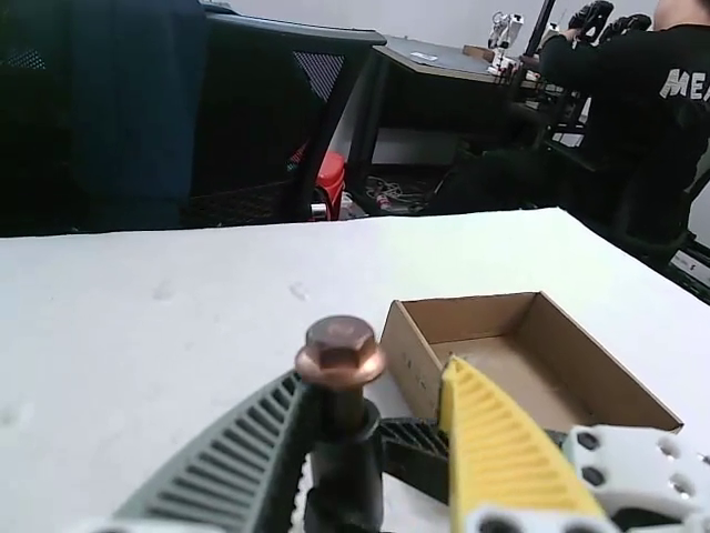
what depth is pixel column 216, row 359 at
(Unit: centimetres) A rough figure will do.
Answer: approx. 39 centimetres
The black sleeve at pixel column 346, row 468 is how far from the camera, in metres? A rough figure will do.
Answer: approx. 0.12 metres
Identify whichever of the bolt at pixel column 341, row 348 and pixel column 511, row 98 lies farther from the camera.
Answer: pixel column 511, row 98
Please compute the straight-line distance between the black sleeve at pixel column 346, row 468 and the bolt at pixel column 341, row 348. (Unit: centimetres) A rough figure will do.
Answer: approx. 3 centimetres
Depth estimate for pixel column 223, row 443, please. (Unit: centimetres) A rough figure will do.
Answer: approx. 10 centimetres
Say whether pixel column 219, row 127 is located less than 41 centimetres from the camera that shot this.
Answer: no
